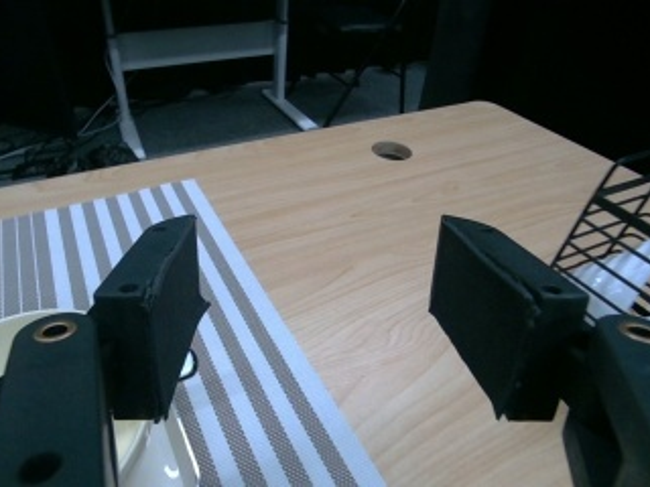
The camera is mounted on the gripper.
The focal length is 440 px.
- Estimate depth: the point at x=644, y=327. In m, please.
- 0.071 m
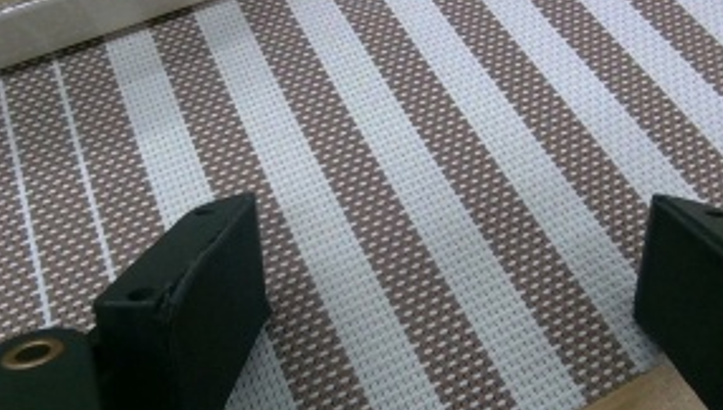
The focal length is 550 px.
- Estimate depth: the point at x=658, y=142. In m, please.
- 0.116 m
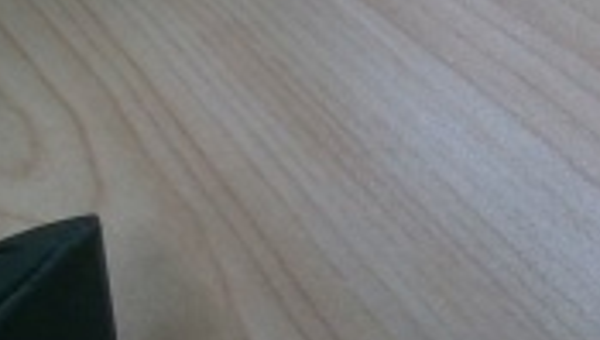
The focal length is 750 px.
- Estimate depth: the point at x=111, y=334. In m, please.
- 0.094 m
